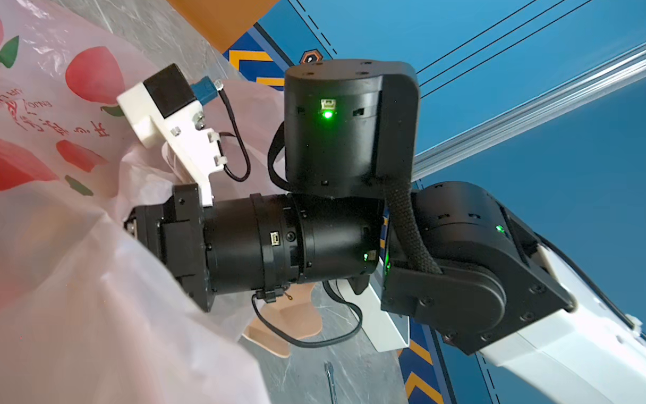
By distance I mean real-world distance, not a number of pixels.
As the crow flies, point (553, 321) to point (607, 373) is 0.043 m.
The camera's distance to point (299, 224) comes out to 0.213 m.
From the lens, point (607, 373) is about 0.223 m away.
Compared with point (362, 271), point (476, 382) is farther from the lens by 0.600 m.
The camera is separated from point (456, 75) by 0.875 m.
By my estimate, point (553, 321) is 0.211 m from the camera.
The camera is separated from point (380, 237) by 0.226 m.
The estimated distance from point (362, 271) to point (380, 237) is 0.023 m.
